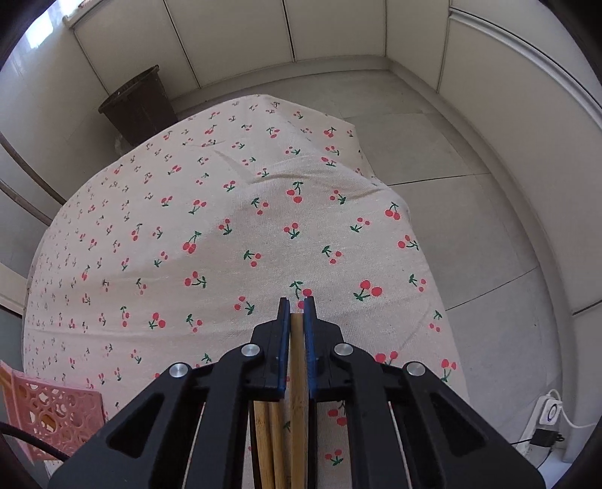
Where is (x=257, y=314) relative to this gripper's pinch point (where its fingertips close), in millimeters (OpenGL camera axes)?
(-26, -5, -11)

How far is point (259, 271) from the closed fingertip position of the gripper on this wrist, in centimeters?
4.1

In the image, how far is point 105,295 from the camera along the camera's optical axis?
16.0 cm

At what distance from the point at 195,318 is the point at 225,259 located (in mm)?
46

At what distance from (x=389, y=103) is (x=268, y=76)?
0.506 meters

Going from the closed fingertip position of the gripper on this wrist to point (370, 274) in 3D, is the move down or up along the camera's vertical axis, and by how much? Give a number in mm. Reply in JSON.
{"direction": "up", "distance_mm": 20}

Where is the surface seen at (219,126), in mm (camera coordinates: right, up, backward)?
(-89, 140, -230)

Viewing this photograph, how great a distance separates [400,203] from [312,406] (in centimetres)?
15.9

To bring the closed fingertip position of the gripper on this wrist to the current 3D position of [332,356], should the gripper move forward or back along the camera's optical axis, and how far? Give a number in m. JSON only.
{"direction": "back", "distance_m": 0.050}

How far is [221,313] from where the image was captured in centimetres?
14.3

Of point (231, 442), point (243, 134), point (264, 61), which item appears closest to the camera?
point (231, 442)

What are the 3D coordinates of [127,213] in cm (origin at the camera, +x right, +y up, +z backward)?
(-17.8, 3.7, -19.4)

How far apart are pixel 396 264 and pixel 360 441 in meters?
0.117

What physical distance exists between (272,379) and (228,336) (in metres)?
0.076

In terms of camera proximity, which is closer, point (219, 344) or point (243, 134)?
point (219, 344)

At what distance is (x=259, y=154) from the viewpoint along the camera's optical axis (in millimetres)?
194

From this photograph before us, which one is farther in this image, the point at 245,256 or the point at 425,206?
the point at 425,206

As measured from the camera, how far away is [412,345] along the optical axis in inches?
4.62

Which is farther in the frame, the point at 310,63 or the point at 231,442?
the point at 310,63

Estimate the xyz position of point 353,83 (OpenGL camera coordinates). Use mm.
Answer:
(227, 657, -733)

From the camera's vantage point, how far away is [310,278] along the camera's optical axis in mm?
146

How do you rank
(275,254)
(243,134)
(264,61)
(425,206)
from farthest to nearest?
(264,61), (425,206), (243,134), (275,254)

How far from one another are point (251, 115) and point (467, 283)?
46.7cm

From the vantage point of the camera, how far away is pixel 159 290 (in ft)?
0.501

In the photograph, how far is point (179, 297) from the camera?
14.9 cm

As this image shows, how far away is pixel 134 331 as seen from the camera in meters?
0.144

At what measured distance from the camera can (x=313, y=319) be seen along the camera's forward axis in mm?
103
